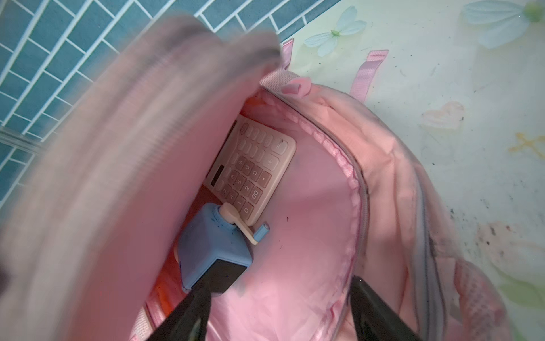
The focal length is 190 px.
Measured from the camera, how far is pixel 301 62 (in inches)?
15.42

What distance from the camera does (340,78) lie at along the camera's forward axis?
1.040ft

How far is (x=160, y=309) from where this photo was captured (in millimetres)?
186

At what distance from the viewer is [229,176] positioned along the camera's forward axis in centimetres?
23.1

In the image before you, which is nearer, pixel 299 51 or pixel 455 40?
pixel 455 40

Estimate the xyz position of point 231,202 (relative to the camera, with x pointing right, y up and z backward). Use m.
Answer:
(-0.050, -0.028, -0.219)

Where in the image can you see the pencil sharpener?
[206,251]

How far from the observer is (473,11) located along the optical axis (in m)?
0.25

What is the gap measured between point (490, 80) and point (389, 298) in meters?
0.24

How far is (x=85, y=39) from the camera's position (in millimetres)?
428

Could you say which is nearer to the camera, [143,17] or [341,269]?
[341,269]

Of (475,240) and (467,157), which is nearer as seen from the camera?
(475,240)

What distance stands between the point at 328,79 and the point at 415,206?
0.858 ft

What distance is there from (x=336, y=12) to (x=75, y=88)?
2.234 feet

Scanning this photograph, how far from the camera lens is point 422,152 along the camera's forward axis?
8.24 inches

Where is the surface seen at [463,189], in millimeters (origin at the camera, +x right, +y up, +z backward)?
(176, -11, -179)

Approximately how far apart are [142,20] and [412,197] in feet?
1.87

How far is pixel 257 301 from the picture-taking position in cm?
17.8

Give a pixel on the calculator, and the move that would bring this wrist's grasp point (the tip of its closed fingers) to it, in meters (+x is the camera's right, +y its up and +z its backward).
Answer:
(256, 168), offset (-0.021, 0.059, -0.119)
